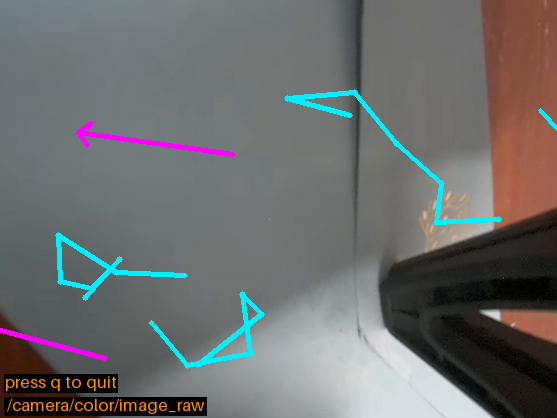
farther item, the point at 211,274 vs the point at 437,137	the point at 437,137
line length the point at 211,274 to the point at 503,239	5.7 cm
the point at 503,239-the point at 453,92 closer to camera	the point at 503,239
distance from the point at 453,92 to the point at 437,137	1.2 cm
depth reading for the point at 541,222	7.3 cm
